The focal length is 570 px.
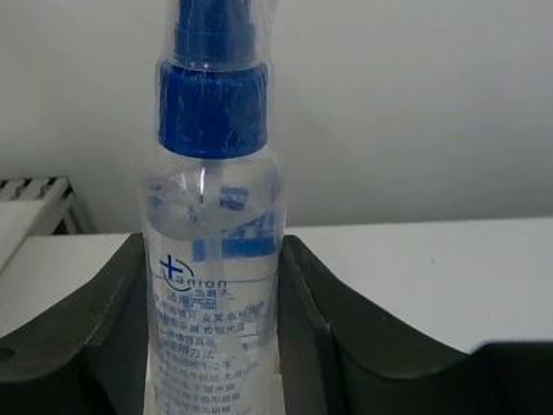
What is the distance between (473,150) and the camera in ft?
1.662

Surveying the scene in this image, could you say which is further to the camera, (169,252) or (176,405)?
(176,405)

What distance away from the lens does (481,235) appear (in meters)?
0.415

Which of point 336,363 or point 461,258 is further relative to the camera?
point 461,258

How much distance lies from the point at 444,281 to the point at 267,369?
26.0cm

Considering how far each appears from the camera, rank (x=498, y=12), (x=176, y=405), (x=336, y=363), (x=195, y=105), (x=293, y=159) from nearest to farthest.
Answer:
(x=336, y=363) → (x=195, y=105) → (x=176, y=405) → (x=498, y=12) → (x=293, y=159)

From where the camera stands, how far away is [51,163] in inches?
22.70

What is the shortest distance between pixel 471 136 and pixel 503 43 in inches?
3.29

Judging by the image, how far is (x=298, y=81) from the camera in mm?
488

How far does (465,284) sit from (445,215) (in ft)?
0.581

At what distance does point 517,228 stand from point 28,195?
17.53 inches

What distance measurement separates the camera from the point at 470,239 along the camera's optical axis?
16.23 inches

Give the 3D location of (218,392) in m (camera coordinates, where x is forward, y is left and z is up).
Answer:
(0.140, 0.014, -0.045)

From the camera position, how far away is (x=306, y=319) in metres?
0.100

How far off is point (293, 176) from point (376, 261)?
16.1 cm

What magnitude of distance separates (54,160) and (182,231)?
1.660 ft

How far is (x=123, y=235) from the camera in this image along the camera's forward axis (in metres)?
0.485

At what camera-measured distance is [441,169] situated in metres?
0.521

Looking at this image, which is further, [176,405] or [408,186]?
[408,186]

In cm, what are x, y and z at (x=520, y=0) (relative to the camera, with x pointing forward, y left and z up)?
(42.7, -18.1, 15.4)

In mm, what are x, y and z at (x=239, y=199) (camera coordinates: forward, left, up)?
(116, 8, 2)

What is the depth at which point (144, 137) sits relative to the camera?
1.782 ft

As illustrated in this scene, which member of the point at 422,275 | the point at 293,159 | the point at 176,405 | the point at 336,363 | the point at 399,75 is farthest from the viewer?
the point at 293,159
